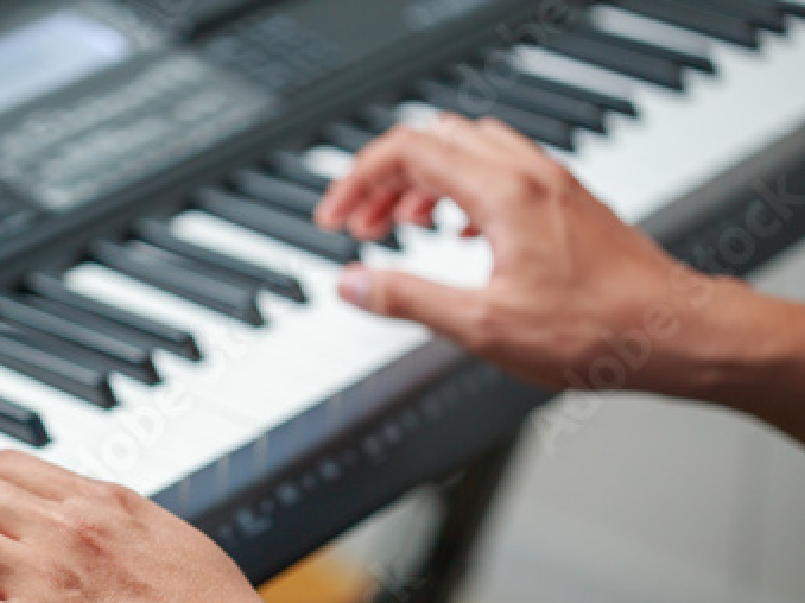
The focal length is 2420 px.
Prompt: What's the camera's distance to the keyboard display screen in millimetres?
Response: 1129 mm.

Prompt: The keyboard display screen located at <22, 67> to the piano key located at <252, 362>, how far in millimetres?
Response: 213 mm.

